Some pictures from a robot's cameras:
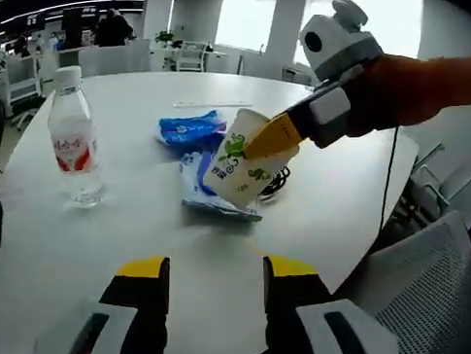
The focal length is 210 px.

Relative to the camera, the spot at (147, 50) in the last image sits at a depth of 956 millimetres.
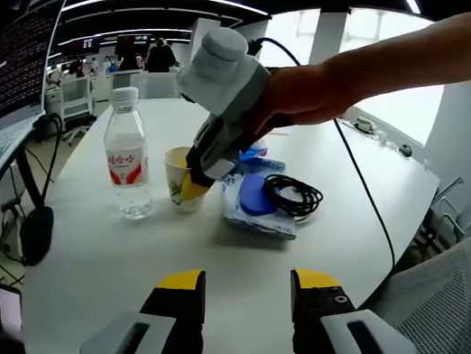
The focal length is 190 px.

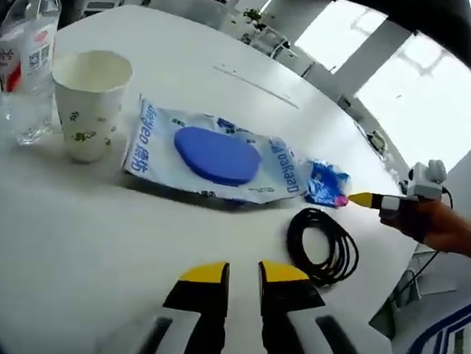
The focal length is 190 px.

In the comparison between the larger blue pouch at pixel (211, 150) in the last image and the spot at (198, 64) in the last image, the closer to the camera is the larger blue pouch at pixel (211, 150) in the last image.
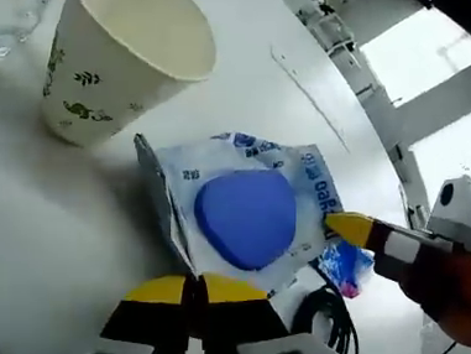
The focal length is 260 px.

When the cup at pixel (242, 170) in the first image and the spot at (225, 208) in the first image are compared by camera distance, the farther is the spot at (225, 208) in the first image.
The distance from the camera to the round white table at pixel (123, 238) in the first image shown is 204 millimetres.
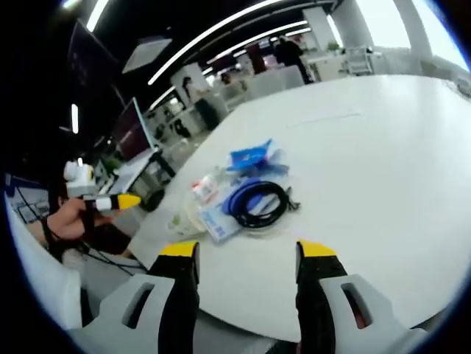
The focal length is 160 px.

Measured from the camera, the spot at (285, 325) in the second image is 152 millimetres away.
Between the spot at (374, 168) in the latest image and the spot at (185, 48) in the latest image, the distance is 4578 millimetres.
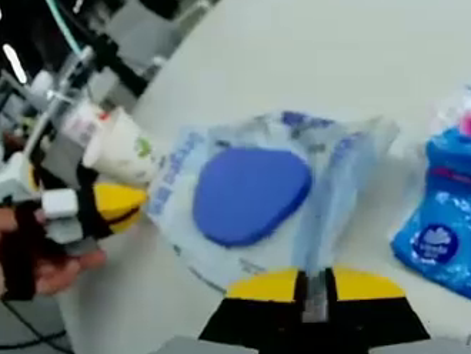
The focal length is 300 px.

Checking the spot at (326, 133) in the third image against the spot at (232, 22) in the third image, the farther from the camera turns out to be the spot at (232, 22) in the third image.
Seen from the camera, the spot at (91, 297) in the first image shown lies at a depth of 137 millimetres.
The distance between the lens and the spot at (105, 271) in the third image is 101 millimetres.
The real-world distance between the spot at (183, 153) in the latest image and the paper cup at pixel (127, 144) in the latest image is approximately 55 millimetres.
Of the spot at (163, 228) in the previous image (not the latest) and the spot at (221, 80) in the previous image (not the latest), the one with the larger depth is the spot at (221, 80) in the previous image (not the latest).
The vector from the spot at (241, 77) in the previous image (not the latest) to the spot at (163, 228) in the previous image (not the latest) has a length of 3624 millimetres.
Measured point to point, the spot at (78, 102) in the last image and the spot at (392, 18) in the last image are 348 millimetres apart.
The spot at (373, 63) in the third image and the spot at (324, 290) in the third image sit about 3347 millimetres from each other.
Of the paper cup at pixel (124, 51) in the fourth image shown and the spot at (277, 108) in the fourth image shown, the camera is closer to the paper cup at pixel (124, 51) in the fourth image shown.
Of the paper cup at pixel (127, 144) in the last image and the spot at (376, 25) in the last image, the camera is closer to the spot at (376, 25) in the last image.
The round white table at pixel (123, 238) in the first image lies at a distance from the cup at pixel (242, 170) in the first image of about 156 millimetres.
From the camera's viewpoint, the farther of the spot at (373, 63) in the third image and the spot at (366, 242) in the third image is the spot at (373, 63) in the third image.
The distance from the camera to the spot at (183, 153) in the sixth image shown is 283 millimetres.
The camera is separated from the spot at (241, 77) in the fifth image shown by 3143 millimetres.
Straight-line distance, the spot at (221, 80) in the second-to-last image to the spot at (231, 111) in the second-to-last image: 705 millimetres.
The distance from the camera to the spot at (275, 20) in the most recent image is 361 millimetres.
